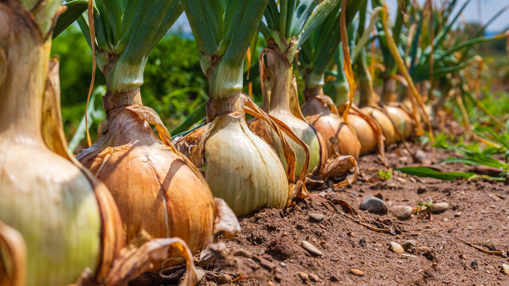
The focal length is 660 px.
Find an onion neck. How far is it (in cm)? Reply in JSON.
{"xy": [278, 79], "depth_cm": 66.9}
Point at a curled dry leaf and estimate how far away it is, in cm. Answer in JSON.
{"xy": [225, 220], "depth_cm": 41.5}
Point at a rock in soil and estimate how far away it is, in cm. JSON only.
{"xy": [373, 205], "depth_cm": 64.8}
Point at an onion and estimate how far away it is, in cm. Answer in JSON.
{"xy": [149, 178], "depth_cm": 45.2}
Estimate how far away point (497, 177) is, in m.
0.801
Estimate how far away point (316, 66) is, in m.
0.773
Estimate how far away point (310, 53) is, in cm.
78.7
